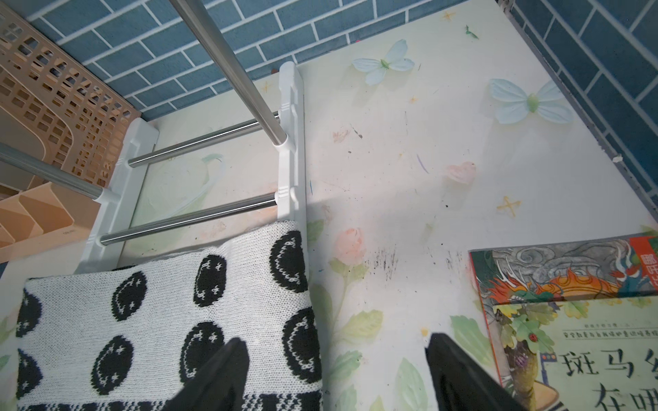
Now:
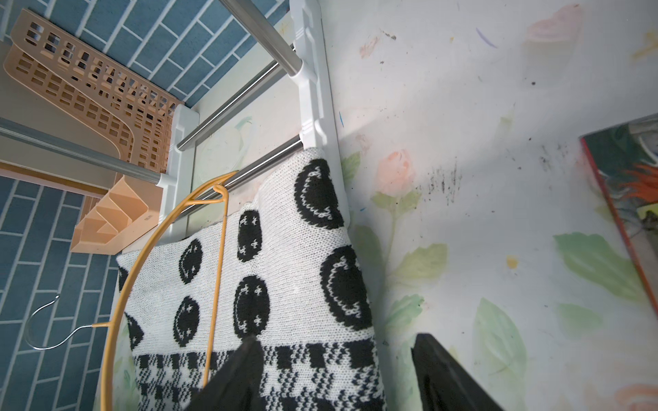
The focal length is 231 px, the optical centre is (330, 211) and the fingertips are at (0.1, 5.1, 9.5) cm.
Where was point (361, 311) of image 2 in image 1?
[314, 365]
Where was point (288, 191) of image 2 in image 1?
[263, 253]
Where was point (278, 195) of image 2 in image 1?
[253, 253]
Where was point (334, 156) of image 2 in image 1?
[302, 219]
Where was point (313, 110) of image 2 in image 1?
[290, 178]
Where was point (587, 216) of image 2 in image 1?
[468, 305]
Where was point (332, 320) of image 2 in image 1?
[288, 373]
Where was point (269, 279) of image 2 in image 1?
[228, 327]
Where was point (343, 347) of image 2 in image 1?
[296, 398]
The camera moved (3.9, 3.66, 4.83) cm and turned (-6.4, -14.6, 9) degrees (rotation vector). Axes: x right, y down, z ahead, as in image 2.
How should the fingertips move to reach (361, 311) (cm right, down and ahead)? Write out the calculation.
Same point in image 1: (314, 365)
Lens distortion: small
With the camera's turn undone = (314, 365) rotated by (6.4, 14.6, -9) degrees = (394, 330)
Shift in x = 394 - 361 = 33 px
Pixels from centre = 394 - 330 = 64 px
Depth = (focal length * move right - pixels from centre * move ahead) / shift = (231 * 3.9 - 64 * 4.83) / 33 = (900.9 - 309.12) / 33 = 591.78 / 33 = 17.9 cm
Right of the camera ≈ 2.3 cm
Down from the camera ≈ 7.2 cm
From the fingertips = (right, down, depth) - fingertips = (2.3, 7.2, 17.9) - (0.1, 5.1, 9.5) = (2.2, 2.1, 8.4) cm
Between the fingers? no
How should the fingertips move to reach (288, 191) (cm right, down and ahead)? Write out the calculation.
Same point in image 1: (263, 253)
Lens distortion: small
With the camera's turn undone = (263, 253) rotated by (6.4, 14.6, -9) degrees = (329, 231)
Shift in x = 329 - 288 = 41 px
Pixels from centre = 329 - 330 = -1 px
Depth = (focal length * move right - pixels from centre * move ahead) / shift = (231 * 3.9 - (-1) * 4.83) / 41 = (900.9 - (-4.83)) / 41 = 905.73 / 41 = 22.1 cm
Right of the camera ≈ -4.1 cm
Down from the camera ≈ -1.7 cm
From the fingertips = (right, down, depth) - fingertips = (-4.1, -1.7, 22.1) - (0.1, 5.1, 9.5) = (-4.2, -6.8, 12.6) cm
Between the fingers? no
